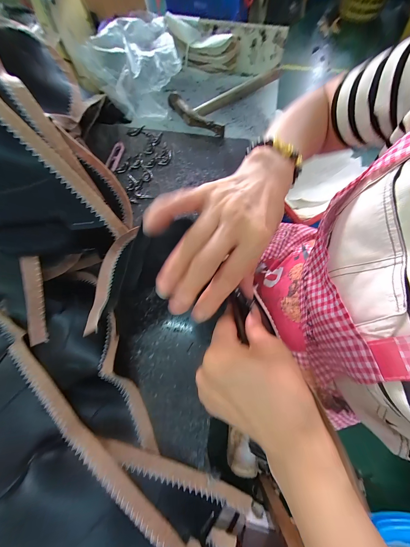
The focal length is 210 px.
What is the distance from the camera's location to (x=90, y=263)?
1.080ft

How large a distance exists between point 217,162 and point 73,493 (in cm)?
50.2

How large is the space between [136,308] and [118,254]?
0.08 m

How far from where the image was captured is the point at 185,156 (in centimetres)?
41.6

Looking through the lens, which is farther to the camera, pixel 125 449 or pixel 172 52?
pixel 172 52

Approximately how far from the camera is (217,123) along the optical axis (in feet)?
1.39

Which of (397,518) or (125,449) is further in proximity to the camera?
(397,518)

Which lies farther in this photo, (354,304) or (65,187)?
(65,187)

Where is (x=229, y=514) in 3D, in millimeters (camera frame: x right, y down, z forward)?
(71, 701, 626)

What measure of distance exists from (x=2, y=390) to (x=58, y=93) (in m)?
0.41

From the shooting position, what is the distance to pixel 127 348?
0.968 ft

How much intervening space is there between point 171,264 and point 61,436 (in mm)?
226

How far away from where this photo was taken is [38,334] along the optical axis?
25.6 centimetres

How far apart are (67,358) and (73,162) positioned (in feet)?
0.78

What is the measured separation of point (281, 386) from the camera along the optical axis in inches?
5.64

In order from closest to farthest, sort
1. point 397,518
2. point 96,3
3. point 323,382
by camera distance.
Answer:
point 323,382, point 397,518, point 96,3

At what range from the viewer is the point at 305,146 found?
29.4 centimetres

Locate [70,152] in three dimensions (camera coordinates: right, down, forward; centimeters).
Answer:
(-15.0, -13.5, 24.0)

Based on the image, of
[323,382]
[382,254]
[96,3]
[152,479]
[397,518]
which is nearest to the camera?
[382,254]

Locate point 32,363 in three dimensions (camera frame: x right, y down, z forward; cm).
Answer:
(-20.6, 10.7, 25.7)

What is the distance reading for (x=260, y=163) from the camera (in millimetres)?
201

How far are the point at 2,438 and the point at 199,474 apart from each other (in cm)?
20.8

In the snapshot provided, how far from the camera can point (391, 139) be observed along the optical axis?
0.737ft
